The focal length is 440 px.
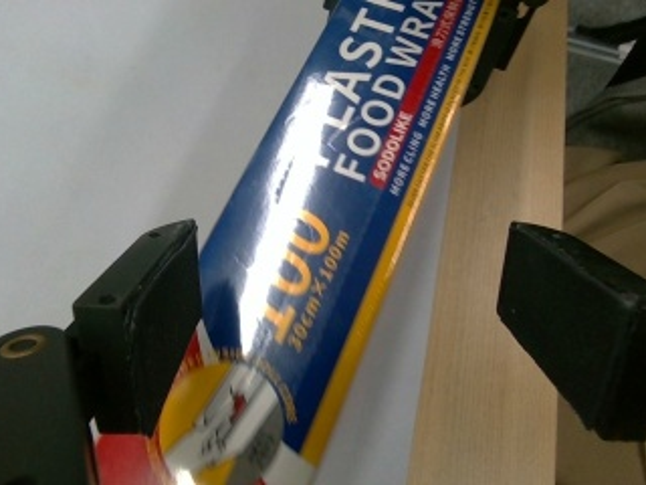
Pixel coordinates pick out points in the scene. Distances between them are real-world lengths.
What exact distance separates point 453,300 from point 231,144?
14.3cm

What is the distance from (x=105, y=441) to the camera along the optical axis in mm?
93

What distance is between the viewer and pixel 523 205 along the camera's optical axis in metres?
0.262

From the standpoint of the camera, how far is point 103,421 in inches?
2.80

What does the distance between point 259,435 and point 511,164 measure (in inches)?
8.97

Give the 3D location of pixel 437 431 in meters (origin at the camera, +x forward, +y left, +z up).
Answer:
(0.209, -0.054, -0.090)

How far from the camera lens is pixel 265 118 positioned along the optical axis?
9.42 inches

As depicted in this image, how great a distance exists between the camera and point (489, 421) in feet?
0.703

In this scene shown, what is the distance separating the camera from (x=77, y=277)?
0.651 ft

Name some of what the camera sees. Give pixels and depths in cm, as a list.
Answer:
- box (334, 203): 12.8 cm

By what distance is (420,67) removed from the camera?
147 mm

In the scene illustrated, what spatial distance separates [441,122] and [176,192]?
136 millimetres

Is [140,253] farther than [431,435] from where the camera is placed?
No

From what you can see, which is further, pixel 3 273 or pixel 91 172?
pixel 91 172

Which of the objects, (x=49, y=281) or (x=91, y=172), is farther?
(x=91, y=172)

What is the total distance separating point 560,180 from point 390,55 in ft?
0.575

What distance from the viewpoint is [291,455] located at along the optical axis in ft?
0.384

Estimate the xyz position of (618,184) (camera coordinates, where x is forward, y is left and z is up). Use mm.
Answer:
(273, -181, 35)
